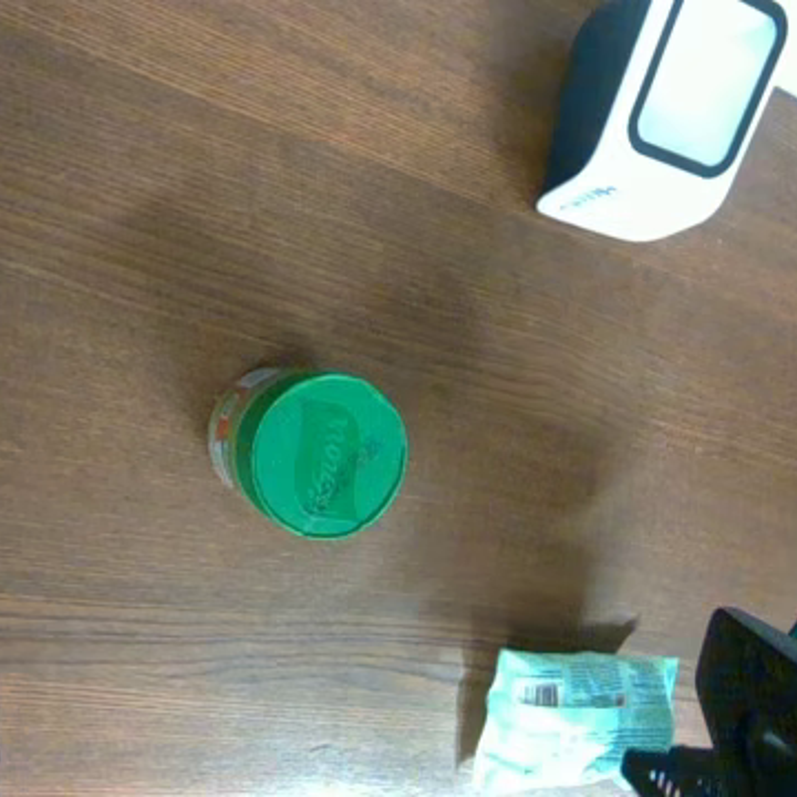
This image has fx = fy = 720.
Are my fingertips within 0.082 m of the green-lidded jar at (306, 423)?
no
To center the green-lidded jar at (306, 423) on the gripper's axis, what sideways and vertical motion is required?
0.016 m left; 0.057 m down
